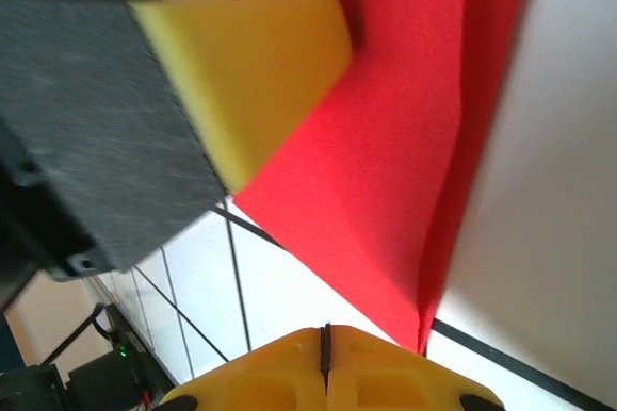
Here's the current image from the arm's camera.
For alignment with the red sheet seen at (363, 193), how should the TCP move across and up or down in its own frame (centimeters)? Leave out the unit. Use signs: + is right and up. (+1.0, +2.4)
In the direction the gripper is pointing, how far off is the red sheet seen at (363, 193) (centimeters)? Leave out the unit. 3.1
